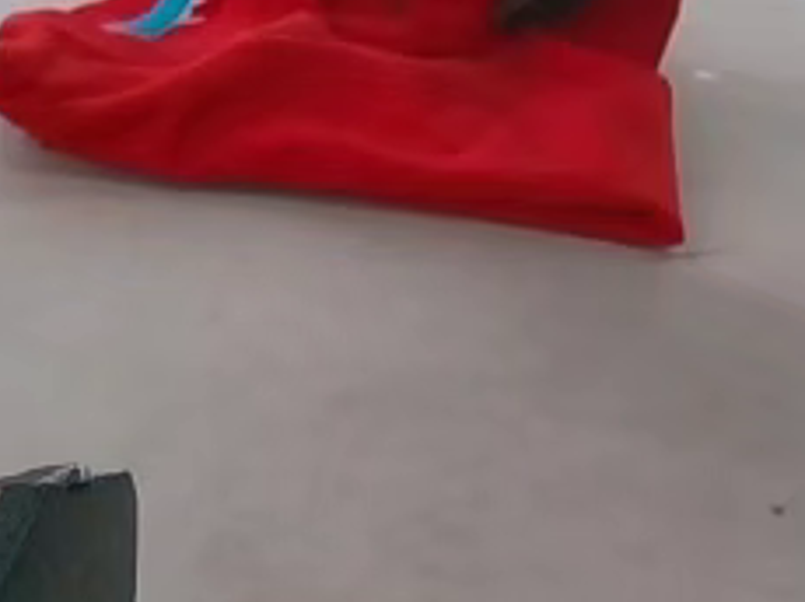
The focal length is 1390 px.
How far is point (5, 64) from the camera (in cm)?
38.2
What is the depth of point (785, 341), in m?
0.362
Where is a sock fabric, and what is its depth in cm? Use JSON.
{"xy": [285, 47], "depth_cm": 41.0}
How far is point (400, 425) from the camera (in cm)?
30.8
